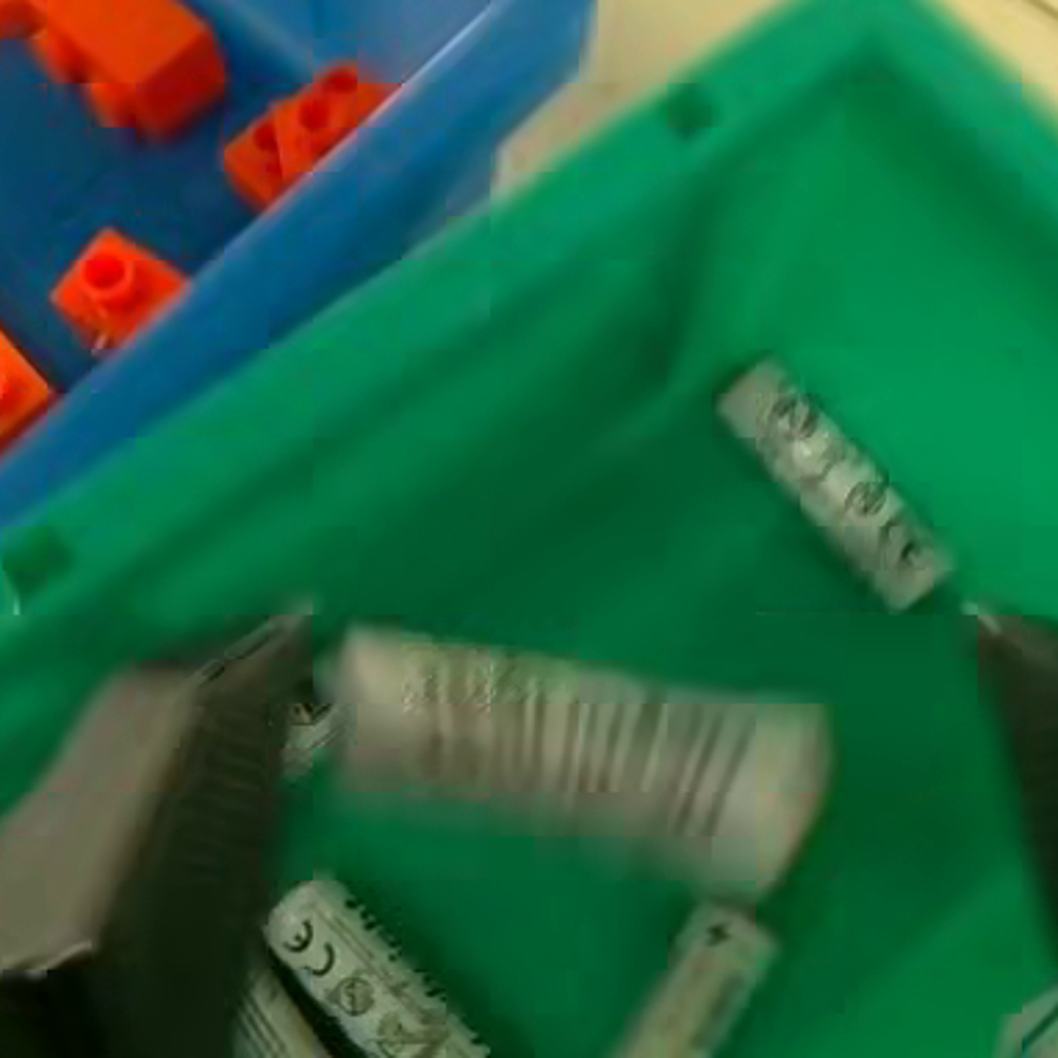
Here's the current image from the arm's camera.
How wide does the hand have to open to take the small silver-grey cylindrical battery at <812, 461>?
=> 1.4cm, roughly.
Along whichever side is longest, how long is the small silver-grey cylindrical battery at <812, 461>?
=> Probably 5.0cm.
